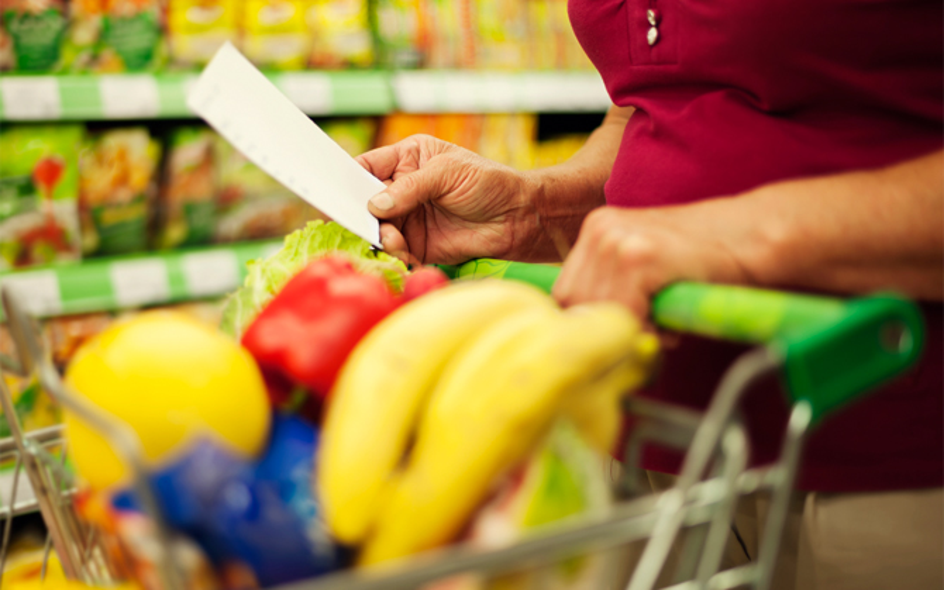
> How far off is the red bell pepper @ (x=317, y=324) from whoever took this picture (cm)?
62.3cm
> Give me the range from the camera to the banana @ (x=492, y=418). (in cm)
53.8cm
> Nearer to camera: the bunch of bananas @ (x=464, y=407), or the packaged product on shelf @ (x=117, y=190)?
the bunch of bananas
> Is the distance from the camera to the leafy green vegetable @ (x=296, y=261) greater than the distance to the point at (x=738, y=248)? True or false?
true
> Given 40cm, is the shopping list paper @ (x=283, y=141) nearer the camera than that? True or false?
false
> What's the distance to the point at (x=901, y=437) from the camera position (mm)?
732mm
